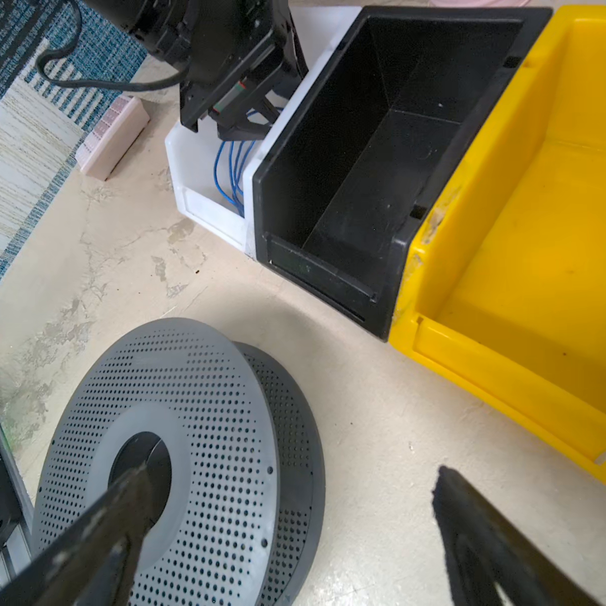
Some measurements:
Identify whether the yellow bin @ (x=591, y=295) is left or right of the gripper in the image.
Right
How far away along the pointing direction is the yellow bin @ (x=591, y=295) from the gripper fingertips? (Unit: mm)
Approximately 109 millimetres
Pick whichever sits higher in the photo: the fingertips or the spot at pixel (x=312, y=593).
The fingertips
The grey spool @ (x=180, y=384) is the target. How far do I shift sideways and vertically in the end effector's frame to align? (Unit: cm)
6.9 centimetres left, 5.8 centimetres down
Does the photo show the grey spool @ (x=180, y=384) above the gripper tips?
Yes
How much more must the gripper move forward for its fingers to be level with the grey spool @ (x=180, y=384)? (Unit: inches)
Approximately 4.4 inches
